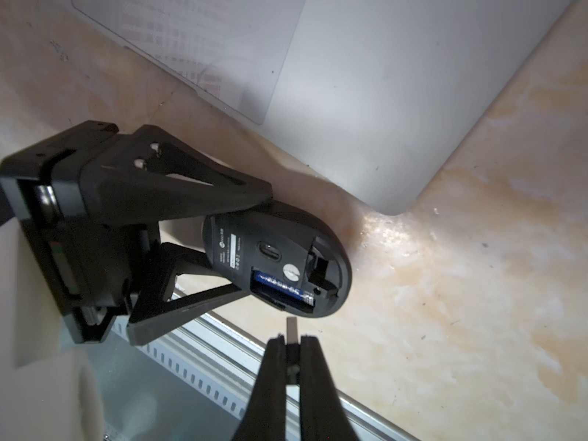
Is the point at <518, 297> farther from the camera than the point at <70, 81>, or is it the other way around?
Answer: The point at <70, 81>
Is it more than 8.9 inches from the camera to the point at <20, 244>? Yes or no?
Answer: No
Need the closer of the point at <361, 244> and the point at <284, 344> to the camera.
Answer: The point at <284, 344>
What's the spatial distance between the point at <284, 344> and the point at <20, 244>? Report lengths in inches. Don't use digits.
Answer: Four inches
